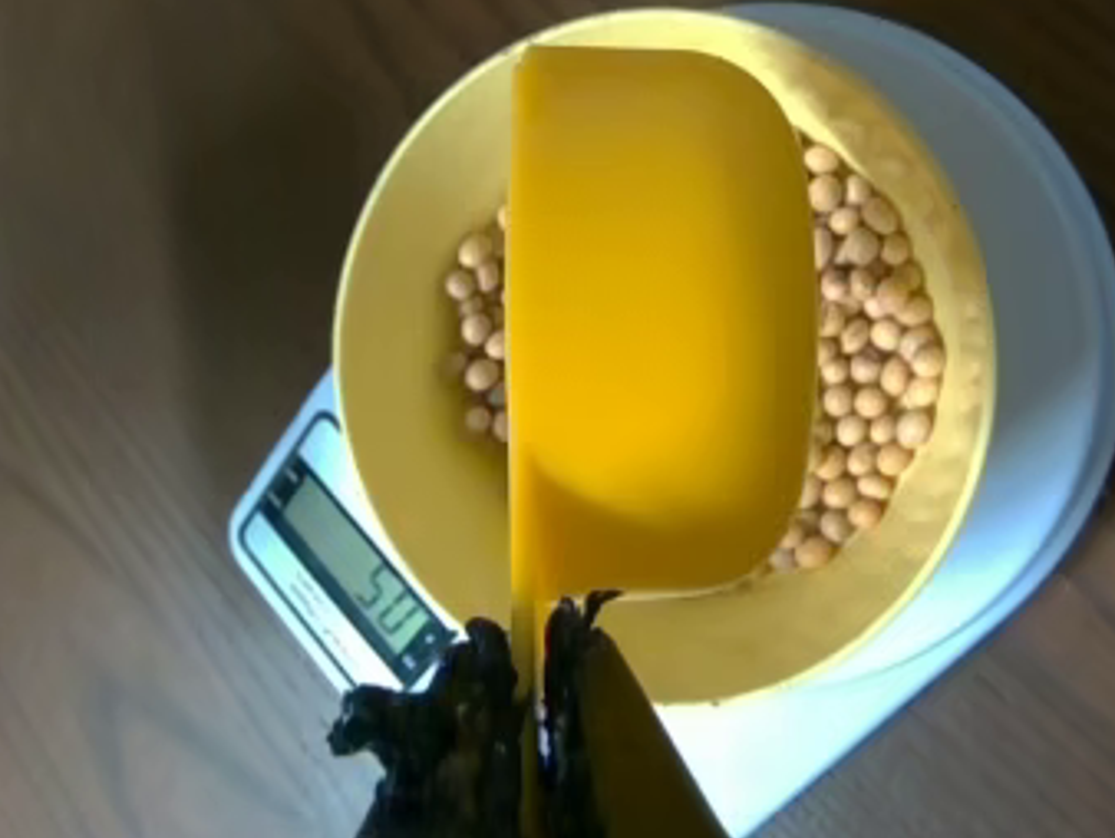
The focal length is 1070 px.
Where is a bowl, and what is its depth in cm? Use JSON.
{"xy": [743, 641], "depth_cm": 19.1}
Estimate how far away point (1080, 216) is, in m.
0.200
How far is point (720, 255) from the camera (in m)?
0.102
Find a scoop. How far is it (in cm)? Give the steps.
Pixel: (661, 285)
Opposite edges: (661, 51), (661, 592)
Span in pixels = 592 - 51 = 541 px
Actual span ~ 5.5 cm
Distance = focal length * actual span / span in pixels = 1070 * 5.5 / 541 = 10.9 cm
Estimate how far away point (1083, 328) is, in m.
0.193
